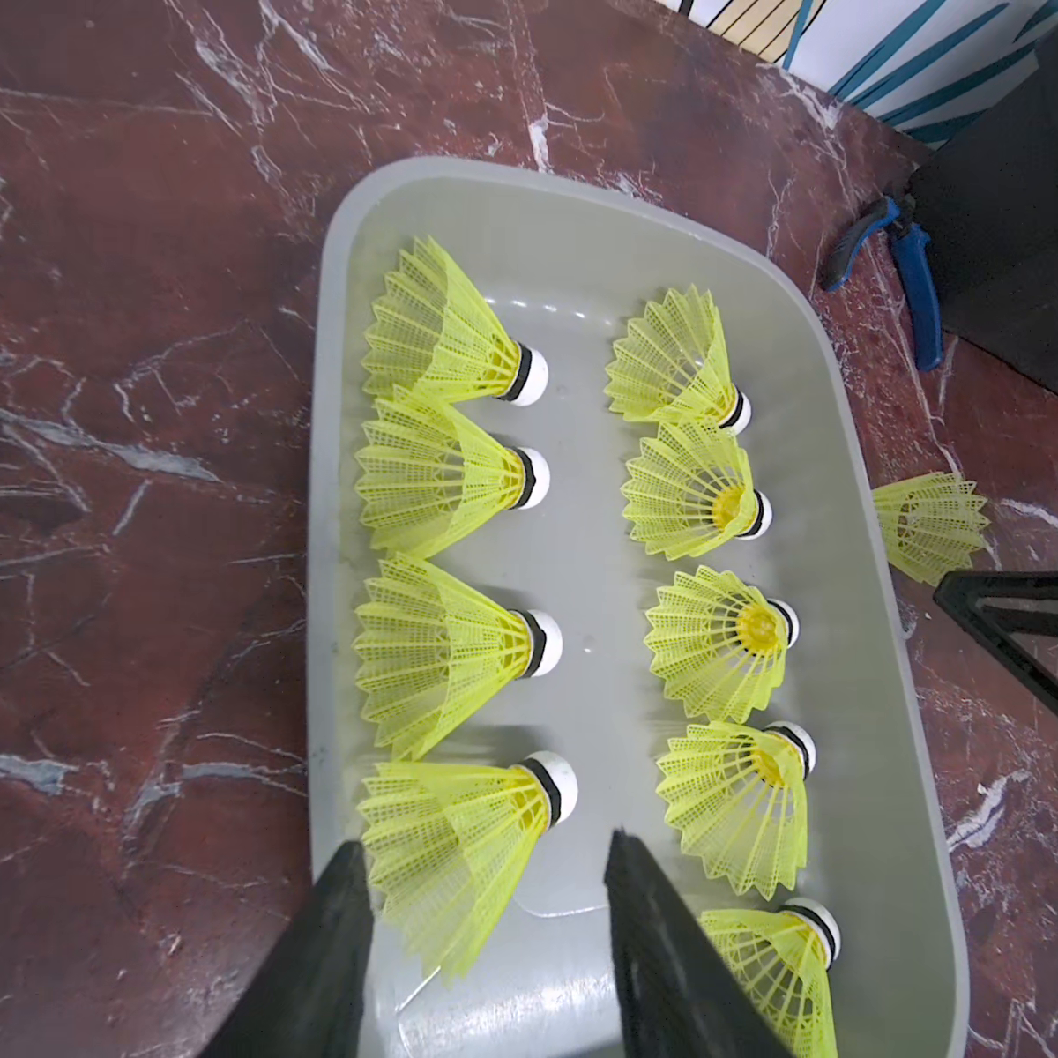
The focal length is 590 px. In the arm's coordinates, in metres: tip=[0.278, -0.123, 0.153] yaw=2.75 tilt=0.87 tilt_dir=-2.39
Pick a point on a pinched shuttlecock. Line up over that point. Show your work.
Pinched shuttlecock: pixel (458, 821)
Where the gripper would land: (320, 785)
Error right in the picture ≈ 0.030 m
Error up in the picture ≈ -0.006 m
Picture right, in the arm's axes = (cos(yaw), sin(yaw)) = (cos(2.75), sin(2.75)) = (-0.924, 0.382)
Picture up, in the arm's axes = (-sin(yaw), cos(yaw)) = (-0.382, -0.924)
Move = error right × picture right + error up × picture up = 0.030 × (-0.924, 0.382) + (-0.006) × (-0.382, -0.924) = (-0.025, 0.017) m
Target = tip + move = (0.278, -0.123) + (-0.025, 0.017) = (0.253, -0.106) m
Distance to move = √((-0.025)² + 0.017²) = 0.030 m
Lined up before moving (within 0.02 m)? 0.030 ≥ 0.02, so no
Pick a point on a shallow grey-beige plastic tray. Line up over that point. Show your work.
Shallow grey-beige plastic tray: pixel (569, 251)
Where the gripper would land: (320, 785)
Error right in the picture ≈ 0.088 m
Error up in the picture ≈ 0.217 m
Picture right, in the arm's axes = (cos(yaw), sin(yaw)) = (cos(2.75), sin(2.75)) = (-0.924, 0.382)
Picture up, in the arm's axes = (-sin(yaw), cos(yaw)) = (-0.382, -0.924)
Move = error right × picture right + error up × picture up = 0.088 × (-0.924, 0.382) + 0.217 × (-0.382, -0.924) = (-0.164, -0.167) m
Target = tip + move = (0.278, -0.123) + (-0.164, -0.167) = (0.114, -0.290) m
Distance to move = √((-0.164)² + (-0.167)²) = 0.234 m
Lined up before moving (within 0.02 m)? 0.234 ≥ 0.02, so no
